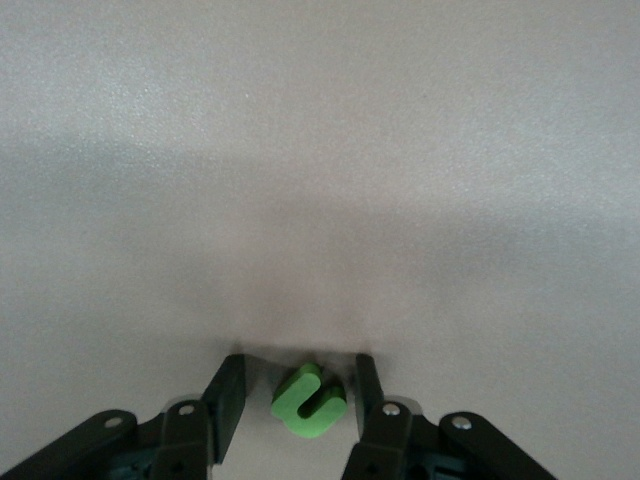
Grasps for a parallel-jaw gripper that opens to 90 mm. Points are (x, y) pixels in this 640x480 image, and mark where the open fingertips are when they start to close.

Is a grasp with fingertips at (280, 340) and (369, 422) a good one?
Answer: Yes

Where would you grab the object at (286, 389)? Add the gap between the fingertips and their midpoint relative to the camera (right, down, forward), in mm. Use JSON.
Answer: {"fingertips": [[267, 360], [348, 434]], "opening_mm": 46, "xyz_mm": [-6, 62, 155]}

